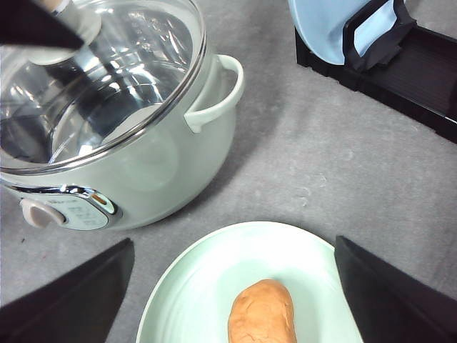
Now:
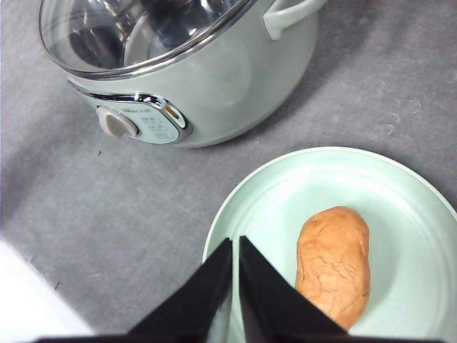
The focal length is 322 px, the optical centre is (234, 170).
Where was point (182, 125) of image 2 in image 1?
[111, 211]
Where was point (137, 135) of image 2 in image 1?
[64, 223]
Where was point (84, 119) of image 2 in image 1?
[6, 205]
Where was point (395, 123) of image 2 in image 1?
[307, 196]
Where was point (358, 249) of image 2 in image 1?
[283, 322]
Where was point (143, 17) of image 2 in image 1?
[71, 107]
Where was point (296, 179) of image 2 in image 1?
[226, 254]
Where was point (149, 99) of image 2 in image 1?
[76, 190]
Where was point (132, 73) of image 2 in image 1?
[60, 168]
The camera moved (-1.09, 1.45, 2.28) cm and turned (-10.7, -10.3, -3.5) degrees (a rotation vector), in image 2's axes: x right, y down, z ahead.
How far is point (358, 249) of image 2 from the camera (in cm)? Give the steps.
Same point in image 1: (283, 322)
Lens distortion: small
With the camera's turn undone = (283, 322) rotated by (10.7, 10.3, 3.5) degrees = (332, 262)
Shift in x = 332 - 358 = -26 px
Pixels from centre = 332 - 234 = 98 px
Depth = (focal length * move right - pixels from centre * move ahead) / shift = (322 * (-1.09) - 98 * 2.28) / (-26) = (-350.98 - 223.44) / (-26) = -574.42 / (-26) = 22.1 cm
